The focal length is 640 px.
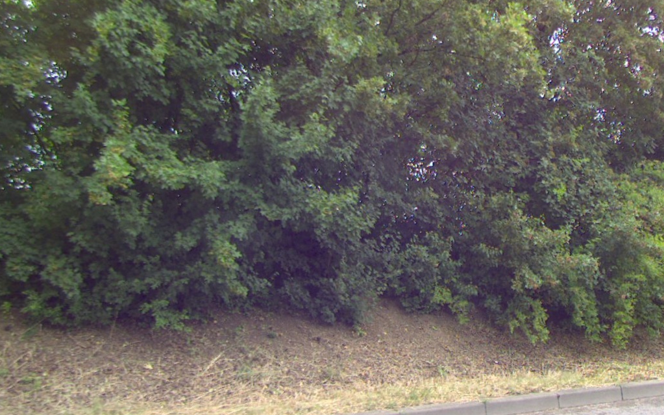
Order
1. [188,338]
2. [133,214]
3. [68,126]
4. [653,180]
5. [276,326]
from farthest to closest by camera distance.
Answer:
1. [653,180]
2. [276,326]
3. [188,338]
4. [68,126]
5. [133,214]

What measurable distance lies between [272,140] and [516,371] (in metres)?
3.80

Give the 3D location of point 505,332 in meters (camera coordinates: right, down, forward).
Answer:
(2.52, 1.75, 9.06)

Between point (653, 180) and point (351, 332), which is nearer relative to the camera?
point (351, 332)

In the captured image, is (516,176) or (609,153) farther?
(609,153)

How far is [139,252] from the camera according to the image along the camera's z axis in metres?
6.83

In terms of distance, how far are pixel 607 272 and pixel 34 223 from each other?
26.8 feet

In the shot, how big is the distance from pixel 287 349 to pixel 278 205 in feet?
5.85

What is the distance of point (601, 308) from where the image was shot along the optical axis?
9698mm

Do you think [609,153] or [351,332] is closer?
[351,332]

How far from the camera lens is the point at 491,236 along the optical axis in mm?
9141

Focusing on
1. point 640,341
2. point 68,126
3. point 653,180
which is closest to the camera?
point 68,126

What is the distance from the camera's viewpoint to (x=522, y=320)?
346 inches

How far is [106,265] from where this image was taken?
710 centimetres

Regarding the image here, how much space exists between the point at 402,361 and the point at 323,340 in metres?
1.01

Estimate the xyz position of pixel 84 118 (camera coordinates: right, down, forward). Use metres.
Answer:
(-2.26, -0.77, 6.08)

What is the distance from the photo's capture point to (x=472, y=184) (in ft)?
32.1

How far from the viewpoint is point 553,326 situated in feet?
31.4

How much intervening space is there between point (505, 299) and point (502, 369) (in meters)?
1.50

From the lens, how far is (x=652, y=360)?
8470 millimetres

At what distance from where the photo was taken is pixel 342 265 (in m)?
7.84

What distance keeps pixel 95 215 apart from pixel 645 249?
7.18m

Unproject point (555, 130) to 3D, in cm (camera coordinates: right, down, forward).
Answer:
(341, -112, 969)
